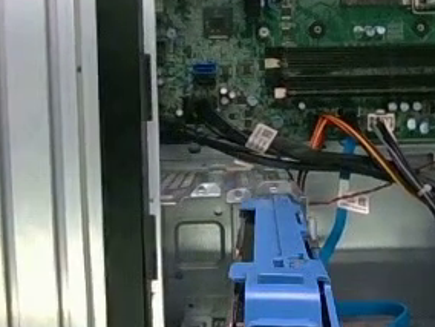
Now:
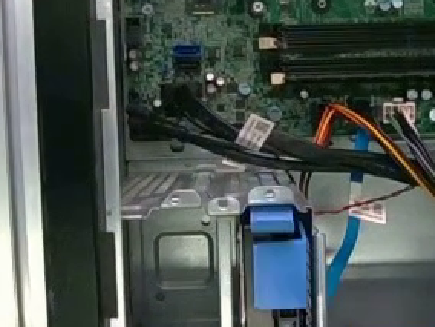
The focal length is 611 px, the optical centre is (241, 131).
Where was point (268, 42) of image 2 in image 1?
[273, 62]
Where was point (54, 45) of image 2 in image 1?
[112, 73]
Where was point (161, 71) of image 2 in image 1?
[182, 85]
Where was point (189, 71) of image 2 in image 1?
[206, 86]
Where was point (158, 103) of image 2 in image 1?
[180, 112]
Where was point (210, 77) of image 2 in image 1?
[223, 91]
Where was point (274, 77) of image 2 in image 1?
[277, 91]
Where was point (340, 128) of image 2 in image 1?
[332, 134]
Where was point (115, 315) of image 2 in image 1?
[155, 278]
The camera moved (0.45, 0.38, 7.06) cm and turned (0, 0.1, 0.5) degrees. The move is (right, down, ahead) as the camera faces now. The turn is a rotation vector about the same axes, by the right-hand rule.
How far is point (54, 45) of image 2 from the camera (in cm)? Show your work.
Match in image 1: (112, 73)
Lens distortion: small
With the camera's turn undone = (112, 73) rotated by (0, -0.1, -0.5) degrees = (110, 74)
Parallax in x = 110 − 54 = 56 px
Pixels from centre = 110 − 241 = -131 px
Depth = (focal length × move right − pixels from centre × move ahead) / parallax = (611 × 0.45 − (-131) × 7.06) / 56 = (274.95 − (-924.86)) / 56 = 1199.81 / 56 = 21.4 cm
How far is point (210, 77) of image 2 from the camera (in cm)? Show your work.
Match in image 1: (223, 91)
Lens distortion: small
With the camera's turn undone = (223, 91) rotated by (0, -0.1, -0.5) degrees = (222, 91)
Parallax in y = 91 − 77 = 14 px
Pixels from centre = 91 − 131 = -40 px
Depth = (focal length × move down − pixels from centre × move ahead) / parallax = (611 × 0.38 − (-40) × 7.06) / 14 = (232.18 − (-282.4)) / 14 = 514.58 / 14 = 36.8 cm
